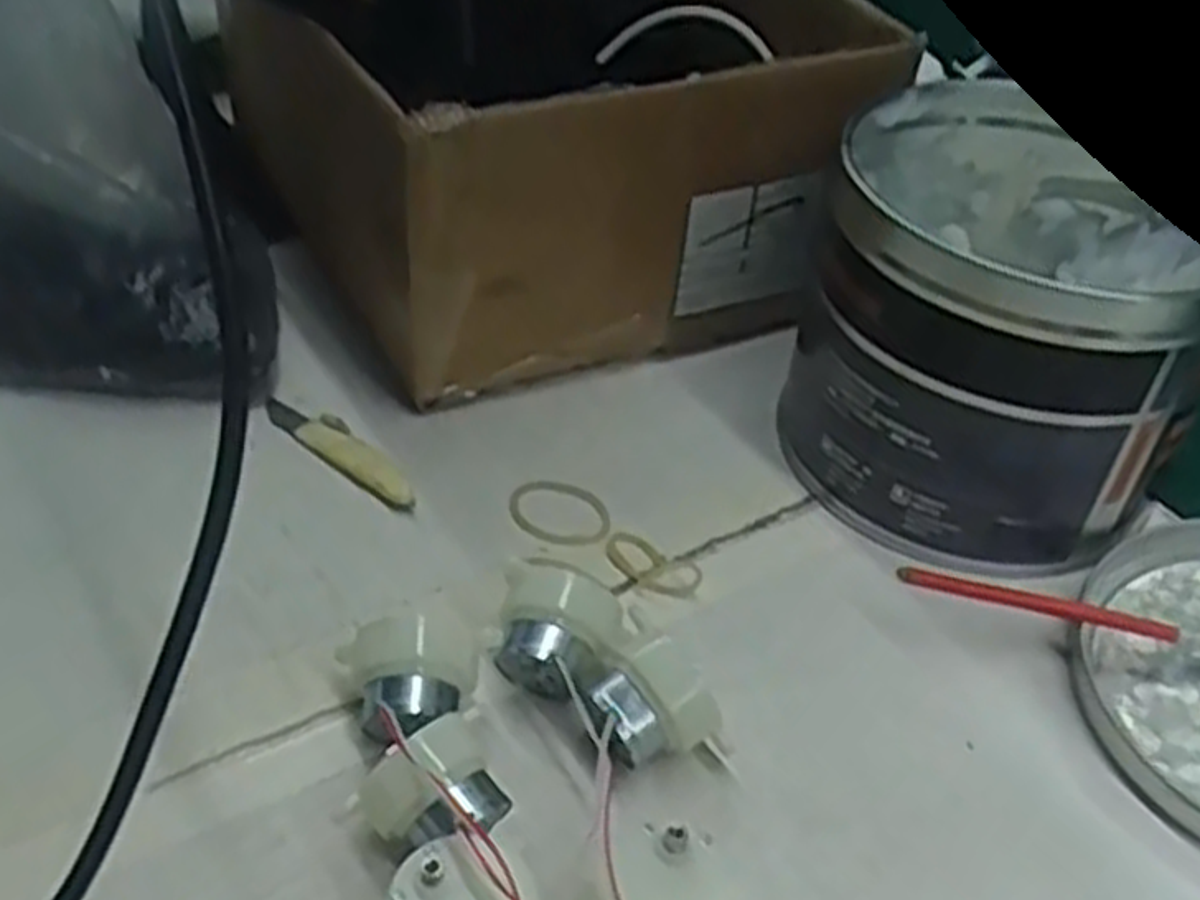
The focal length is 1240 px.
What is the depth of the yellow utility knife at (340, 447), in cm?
40.3
